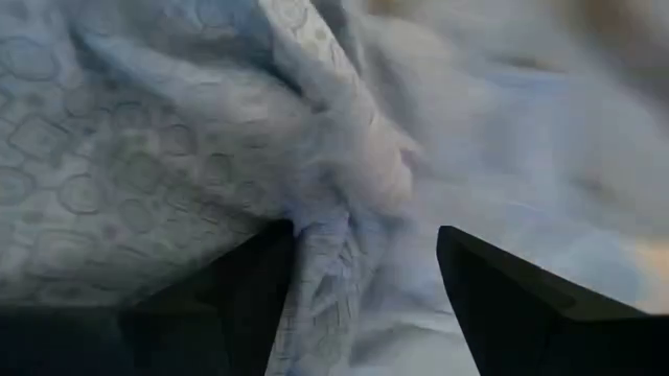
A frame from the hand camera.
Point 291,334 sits 9.4cm from the camera.
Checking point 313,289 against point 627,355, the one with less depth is point 627,355.
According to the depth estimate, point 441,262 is 10.4cm from the camera.
